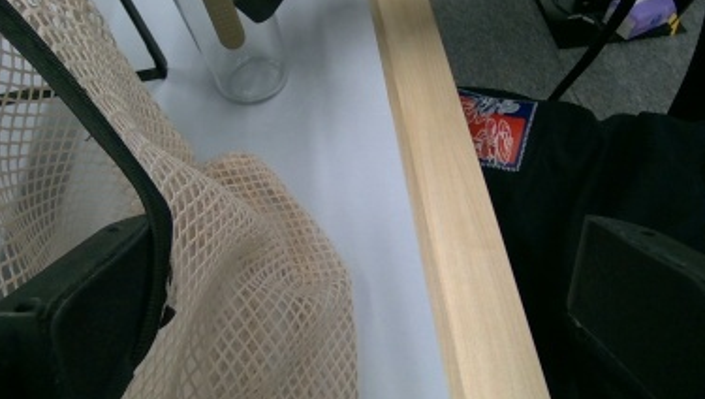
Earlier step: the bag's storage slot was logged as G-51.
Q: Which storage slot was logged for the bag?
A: G-51
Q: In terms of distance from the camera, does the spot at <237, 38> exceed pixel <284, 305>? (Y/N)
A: Y
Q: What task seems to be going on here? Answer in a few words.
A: Handling a mesh bag
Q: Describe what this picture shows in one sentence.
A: A netted bag with a dark trim lies between dark gripper jaws on a pale tabletop with a light wooden edge, near a clear glass container, with dark fabric bearing a red and blue patch off to the right.
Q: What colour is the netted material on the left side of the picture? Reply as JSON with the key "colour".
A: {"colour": "beige"}
